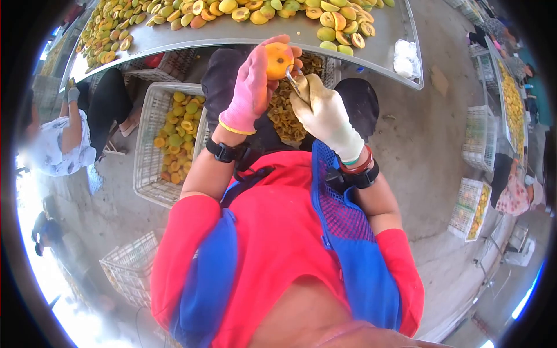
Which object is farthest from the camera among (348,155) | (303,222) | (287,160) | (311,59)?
(311,59)

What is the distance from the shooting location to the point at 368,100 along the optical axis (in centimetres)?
48.1

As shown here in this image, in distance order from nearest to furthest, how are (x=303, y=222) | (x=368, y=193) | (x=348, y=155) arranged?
(x=303, y=222) < (x=348, y=155) < (x=368, y=193)

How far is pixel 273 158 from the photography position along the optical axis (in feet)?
1.390

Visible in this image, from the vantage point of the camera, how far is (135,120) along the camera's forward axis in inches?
30.69

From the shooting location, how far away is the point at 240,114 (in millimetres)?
266

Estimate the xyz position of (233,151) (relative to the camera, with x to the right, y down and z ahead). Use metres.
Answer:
(-0.099, -0.040, 0.325)

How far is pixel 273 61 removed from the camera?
0.231 m

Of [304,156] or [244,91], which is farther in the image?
[304,156]

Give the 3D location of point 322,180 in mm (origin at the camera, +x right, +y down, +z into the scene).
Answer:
(71, 16, 350)

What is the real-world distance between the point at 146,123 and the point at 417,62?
1.136 meters

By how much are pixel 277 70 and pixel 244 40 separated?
12.38 inches

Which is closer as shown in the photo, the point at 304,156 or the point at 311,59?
the point at 304,156

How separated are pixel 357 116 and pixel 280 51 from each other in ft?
1.152

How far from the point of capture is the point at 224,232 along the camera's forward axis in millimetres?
199

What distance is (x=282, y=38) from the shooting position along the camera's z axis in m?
0.214

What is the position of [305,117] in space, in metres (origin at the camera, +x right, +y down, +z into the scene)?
(0.029, -0.084, 0.261)

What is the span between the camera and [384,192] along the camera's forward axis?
31.0cm

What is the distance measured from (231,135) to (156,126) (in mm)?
706

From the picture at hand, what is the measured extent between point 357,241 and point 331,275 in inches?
2.86

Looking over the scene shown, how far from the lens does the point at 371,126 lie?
508 mm

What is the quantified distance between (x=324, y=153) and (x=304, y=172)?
7.1cm
